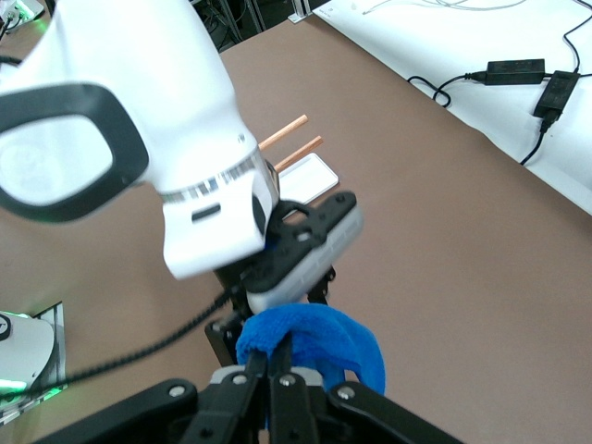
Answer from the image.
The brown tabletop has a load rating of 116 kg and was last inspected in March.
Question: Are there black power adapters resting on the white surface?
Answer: Yes, there are.

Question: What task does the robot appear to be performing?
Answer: Handling a blue cloth

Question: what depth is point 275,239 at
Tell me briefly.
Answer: Maybe 0.222 m.

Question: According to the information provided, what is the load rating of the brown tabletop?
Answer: 116 kg

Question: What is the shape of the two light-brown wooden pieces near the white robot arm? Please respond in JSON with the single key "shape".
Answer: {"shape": "cylindrical rod"}

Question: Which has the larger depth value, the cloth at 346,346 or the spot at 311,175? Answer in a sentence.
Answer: I'd go with the spot at 311,175.

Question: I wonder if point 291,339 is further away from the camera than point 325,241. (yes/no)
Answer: No.

